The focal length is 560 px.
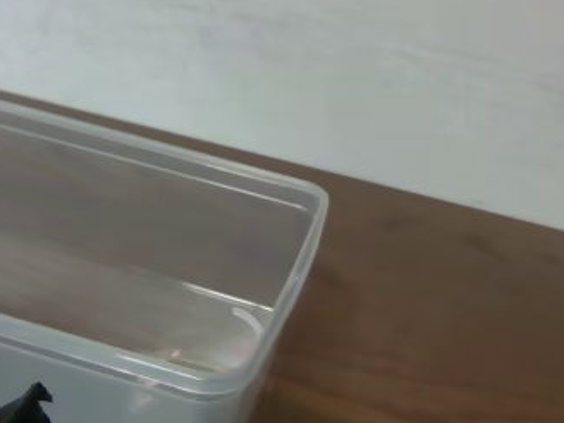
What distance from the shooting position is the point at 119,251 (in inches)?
15.81

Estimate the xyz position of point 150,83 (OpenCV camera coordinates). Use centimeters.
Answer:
(-14.0, -13.7, 61.4)

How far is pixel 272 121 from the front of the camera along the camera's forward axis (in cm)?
59.8

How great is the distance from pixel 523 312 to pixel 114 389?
34.7 centimetres

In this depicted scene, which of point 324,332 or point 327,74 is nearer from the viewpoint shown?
point 324,332

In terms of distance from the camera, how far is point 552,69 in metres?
0.510

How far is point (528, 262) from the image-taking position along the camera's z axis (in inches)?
20.16

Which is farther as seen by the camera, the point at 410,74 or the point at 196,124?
the point at 196,124

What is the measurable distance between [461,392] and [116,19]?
0.490m

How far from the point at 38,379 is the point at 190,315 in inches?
6.40

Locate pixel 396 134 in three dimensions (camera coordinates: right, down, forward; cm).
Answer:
(11.8, -7.8, 57.1)

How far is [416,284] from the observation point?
45.0 centimetres

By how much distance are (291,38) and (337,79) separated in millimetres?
60

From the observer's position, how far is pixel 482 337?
1.311 ft

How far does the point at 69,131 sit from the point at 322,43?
10.98 inches

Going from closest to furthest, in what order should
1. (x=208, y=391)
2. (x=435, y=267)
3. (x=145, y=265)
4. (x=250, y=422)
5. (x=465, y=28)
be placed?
(x=208, y=391), (x=250, y=422), (x=145, y=265), (x=435, y=267), (x=465, y=28)

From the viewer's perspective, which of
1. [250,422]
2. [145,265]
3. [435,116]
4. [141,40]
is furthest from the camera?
[141,40]

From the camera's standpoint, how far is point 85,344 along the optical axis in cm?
20.0

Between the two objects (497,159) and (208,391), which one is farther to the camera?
(497,159)

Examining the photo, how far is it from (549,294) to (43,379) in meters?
0.412

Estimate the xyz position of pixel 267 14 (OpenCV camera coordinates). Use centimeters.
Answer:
(-1.3, -19.0, 55.2)

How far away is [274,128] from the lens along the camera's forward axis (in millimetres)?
601

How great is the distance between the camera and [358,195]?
57.9 cm
